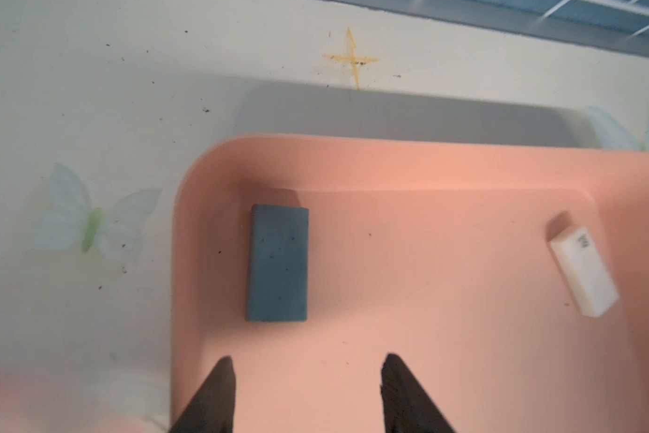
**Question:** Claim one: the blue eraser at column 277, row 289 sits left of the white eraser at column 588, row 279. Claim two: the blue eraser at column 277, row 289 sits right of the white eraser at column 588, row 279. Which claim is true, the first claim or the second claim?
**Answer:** the first claim

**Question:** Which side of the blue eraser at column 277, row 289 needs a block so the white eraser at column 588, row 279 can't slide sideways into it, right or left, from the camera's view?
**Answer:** right

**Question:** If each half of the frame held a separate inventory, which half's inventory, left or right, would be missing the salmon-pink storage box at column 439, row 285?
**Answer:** left

